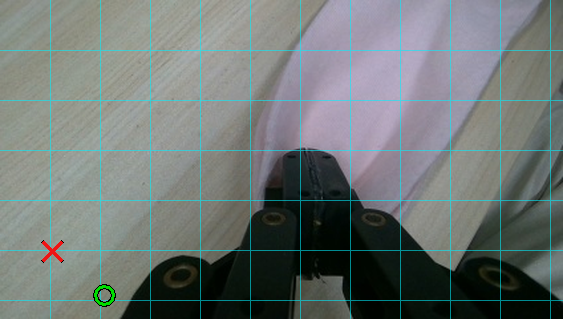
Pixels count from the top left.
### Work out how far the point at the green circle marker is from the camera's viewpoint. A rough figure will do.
0.10m.

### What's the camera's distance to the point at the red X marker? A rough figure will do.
It's 0.10m away.

